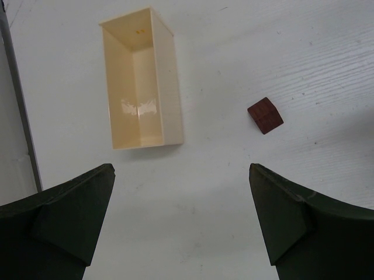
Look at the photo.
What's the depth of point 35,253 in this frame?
7.6 centimeters
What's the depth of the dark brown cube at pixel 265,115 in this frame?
28.0 centimeters
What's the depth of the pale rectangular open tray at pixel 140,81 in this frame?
35.1 centimeters
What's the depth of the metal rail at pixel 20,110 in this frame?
46.2 centimeters
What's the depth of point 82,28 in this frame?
38.8 centimeters
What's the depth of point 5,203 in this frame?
43.7 centimeters
